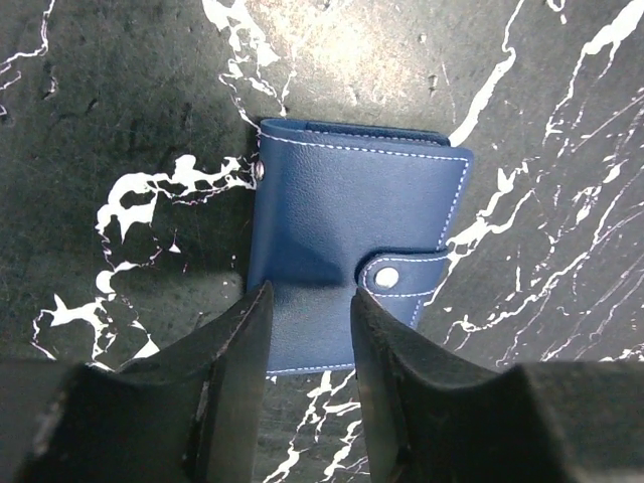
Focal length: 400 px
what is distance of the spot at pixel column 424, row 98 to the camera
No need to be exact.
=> ~6 inches
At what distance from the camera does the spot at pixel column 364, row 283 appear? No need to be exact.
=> ~6 inches
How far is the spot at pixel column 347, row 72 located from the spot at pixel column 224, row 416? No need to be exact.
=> ~4 inches
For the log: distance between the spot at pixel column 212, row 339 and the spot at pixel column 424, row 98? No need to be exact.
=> ~4 inches
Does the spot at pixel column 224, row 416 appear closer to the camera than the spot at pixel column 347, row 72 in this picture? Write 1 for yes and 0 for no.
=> 1
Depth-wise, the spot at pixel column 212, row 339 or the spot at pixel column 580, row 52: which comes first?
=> the spot at pixel column 212, row 339
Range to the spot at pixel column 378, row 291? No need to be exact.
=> ~6 inches
